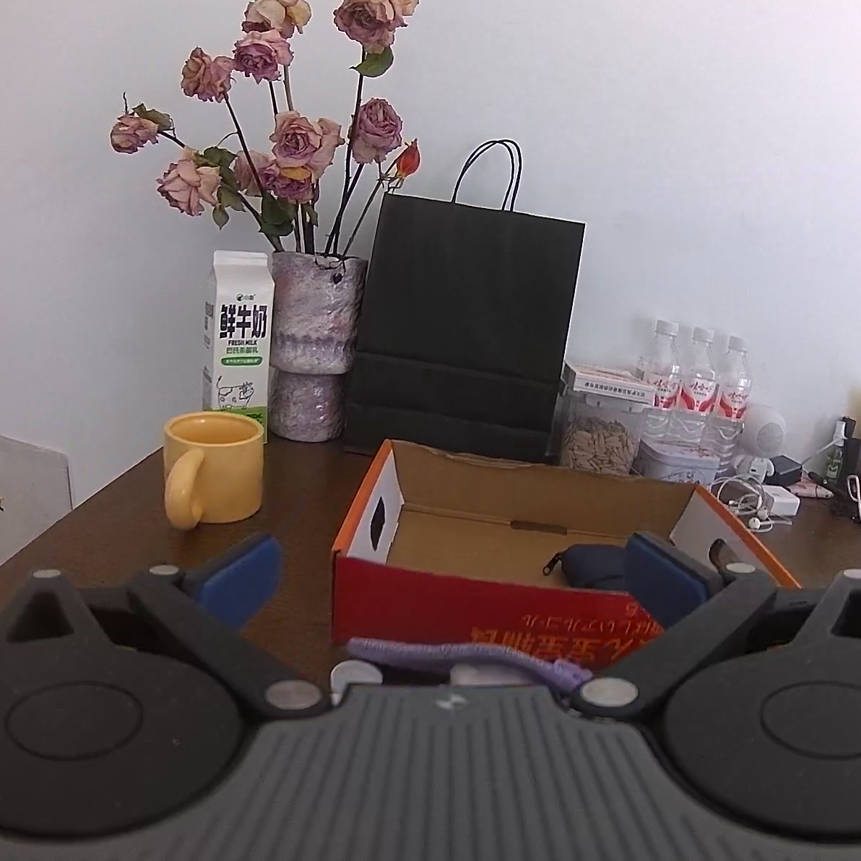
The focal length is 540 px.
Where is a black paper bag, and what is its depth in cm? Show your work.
Location: (467, 327)
Opposite edges: (367, 284), (569, 317)
Apparent size = √((569 − 367)² + (317 − 284)²) = 205 px
True size ≈ 24.7 cm
Distance = focal length × true size / apparent size = 540 × 24.7 / 205 = 65.1 cm
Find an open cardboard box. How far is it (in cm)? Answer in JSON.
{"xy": [478, 609], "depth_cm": 30.3}
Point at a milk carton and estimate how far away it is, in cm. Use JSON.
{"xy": [238, 338], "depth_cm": 58.9}
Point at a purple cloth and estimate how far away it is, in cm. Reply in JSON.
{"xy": [464, 654], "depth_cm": 24.2}
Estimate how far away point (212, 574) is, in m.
0.10
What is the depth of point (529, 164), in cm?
70.1
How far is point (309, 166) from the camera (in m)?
0.52
